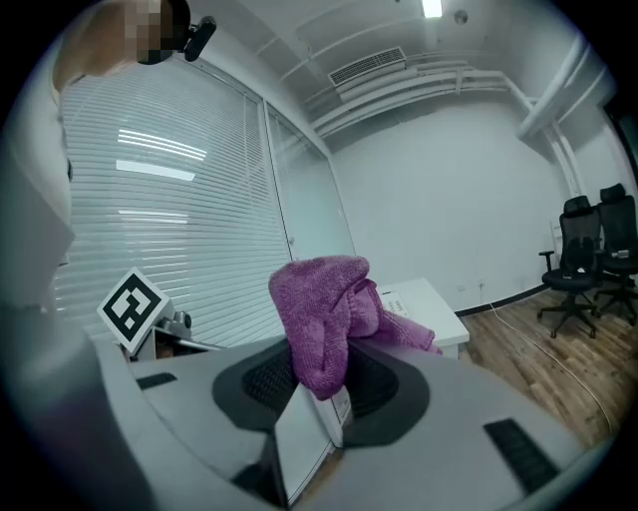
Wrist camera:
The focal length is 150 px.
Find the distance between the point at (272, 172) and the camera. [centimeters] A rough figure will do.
76 cm.
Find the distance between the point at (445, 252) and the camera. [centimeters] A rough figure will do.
135 cm.
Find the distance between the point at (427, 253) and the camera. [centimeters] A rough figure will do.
142 cm.
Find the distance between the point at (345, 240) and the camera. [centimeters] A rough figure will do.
155 cm.
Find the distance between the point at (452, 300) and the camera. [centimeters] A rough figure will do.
133 cm.
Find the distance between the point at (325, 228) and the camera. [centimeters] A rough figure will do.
122 cm.
